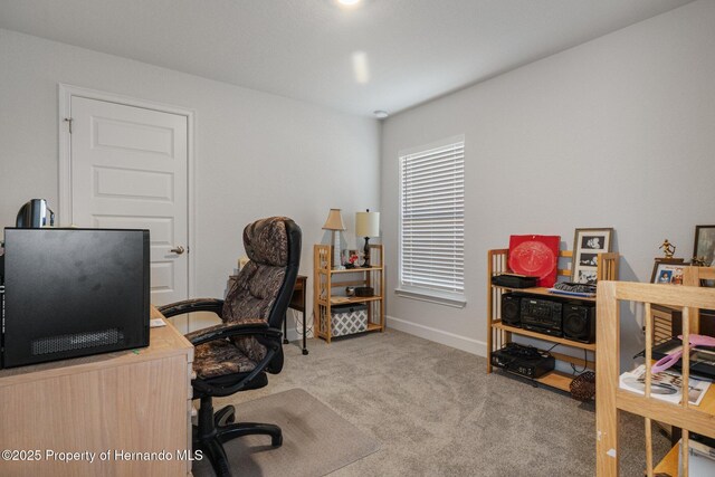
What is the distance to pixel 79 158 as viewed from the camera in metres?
2.77

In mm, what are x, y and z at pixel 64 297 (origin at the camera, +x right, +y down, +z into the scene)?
(-823, 166, 1025)

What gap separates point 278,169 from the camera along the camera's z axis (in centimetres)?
373

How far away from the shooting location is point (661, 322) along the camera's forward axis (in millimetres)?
2156

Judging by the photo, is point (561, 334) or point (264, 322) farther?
point (561, 334)

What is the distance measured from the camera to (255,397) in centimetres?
248

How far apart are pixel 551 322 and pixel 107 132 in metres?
3.62

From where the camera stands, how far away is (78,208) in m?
2.78

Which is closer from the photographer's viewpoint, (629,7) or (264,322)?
(264,322)

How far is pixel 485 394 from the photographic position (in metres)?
2.54

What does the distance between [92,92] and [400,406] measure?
3225 mm

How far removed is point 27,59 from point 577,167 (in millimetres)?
4048

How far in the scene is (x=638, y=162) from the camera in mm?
2410

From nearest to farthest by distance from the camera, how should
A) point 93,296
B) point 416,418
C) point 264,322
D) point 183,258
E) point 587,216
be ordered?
point 93,296 → point 264,322 → point 416,418 → point 587,216 → point 183,258

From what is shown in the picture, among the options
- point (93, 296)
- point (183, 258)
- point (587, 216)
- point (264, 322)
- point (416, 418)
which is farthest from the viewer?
point (183, 258)

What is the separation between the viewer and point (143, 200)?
9.97ft

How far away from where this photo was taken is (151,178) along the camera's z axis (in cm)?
307

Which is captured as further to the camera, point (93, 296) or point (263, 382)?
point (263, 382)

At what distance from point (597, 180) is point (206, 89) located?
3298mm

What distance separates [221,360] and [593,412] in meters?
2.22

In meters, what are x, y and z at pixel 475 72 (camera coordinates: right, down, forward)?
(1.01, -1.42, 3.12)

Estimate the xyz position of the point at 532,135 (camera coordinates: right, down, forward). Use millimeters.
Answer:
(1432, -842, 2992)

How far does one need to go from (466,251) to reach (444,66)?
166cm
